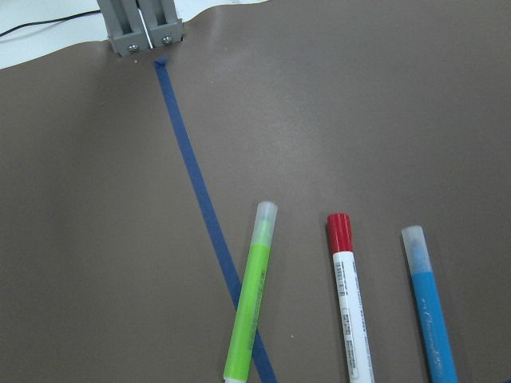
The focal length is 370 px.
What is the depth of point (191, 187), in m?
0.308
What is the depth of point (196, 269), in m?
0.280
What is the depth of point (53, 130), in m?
0.329
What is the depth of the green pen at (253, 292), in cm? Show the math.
Real size ≈ 1.5 cm
Edge pixels: (241, 291), (262, 294)
Size in the image = √((262 − 241)² + (294 − 291)²) = 21 px
Depth = focal length × real size / size in the image = 370 × 1.5 / 21 = 26.4 cm
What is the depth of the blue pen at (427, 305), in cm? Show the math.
Real size ≈ 1.5 cm
Edge pixels: (418, 308), (439, 303)
Size in the image = √((439 − 418)² + (308 − 303)²) = 22 px
Depth = focal length × real size / size in the image = 370 × 1.5 / 22 = 25.2 cm
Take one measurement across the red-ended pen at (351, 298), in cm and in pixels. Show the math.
Real size ≈ 1.5 cm
Edge pixels: (338, 300), (360, 297)
Size in the image = √((360 − 338)² + (300 − 297)²) = 22 px
